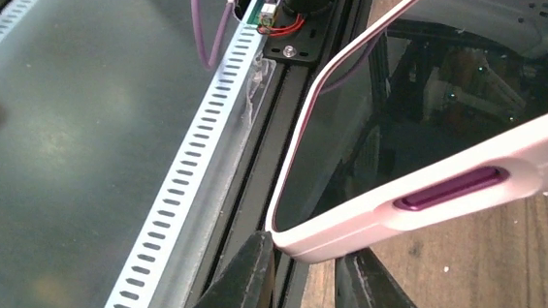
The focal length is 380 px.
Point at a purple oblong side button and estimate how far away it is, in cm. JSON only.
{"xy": [447, 189], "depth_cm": 6.1}
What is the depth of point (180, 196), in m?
0.379
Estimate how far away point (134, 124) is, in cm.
43.3
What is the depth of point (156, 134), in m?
0.422
